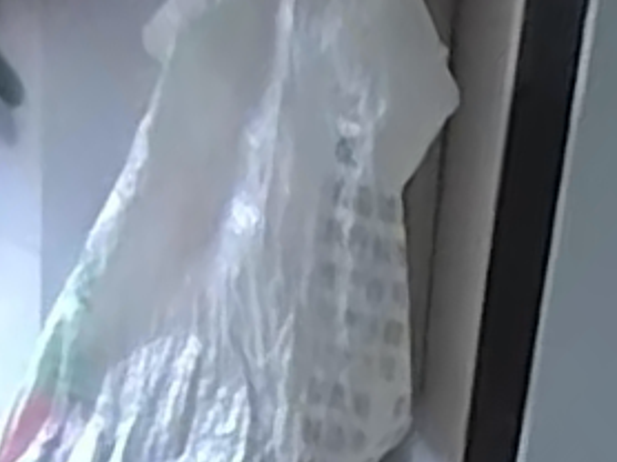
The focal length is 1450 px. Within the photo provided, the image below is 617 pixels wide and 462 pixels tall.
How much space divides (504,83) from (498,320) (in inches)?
9.47

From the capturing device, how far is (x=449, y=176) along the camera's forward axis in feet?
4.842

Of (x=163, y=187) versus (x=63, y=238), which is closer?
(x=163, y=187)

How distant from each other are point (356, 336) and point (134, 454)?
23.7 centimetres

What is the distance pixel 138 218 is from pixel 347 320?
0.202 metres

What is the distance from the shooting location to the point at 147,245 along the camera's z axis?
1.253 meters

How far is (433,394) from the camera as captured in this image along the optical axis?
158.0 cm

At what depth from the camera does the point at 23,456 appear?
51.47 inches

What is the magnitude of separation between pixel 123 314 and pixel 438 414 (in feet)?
1.473

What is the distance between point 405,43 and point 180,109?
0.189m

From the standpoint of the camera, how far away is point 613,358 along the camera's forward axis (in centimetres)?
149.9

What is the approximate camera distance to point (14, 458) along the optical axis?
1.304 metres

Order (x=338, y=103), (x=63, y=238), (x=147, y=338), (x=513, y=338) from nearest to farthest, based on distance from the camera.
(x=338, y=103) < (x=147, y=338) < (x=513, y=338) < (x=63, y=238)

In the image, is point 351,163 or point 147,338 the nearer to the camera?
point 351,163

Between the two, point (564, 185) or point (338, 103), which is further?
point (564, 185)

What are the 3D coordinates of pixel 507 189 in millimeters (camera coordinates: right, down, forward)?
(195, -40, 1451)

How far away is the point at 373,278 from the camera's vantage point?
1.174 m

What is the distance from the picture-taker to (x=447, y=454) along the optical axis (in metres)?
1.592

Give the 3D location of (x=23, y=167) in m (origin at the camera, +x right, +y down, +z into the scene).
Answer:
(-0.333, -0.074, 1.690)

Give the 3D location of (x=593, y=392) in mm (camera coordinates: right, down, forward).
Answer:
(292, 166, 1504)

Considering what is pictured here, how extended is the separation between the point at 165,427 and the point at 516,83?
0.479 metres

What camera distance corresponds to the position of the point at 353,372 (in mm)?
1197

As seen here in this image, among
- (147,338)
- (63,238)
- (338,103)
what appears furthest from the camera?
(63,238)
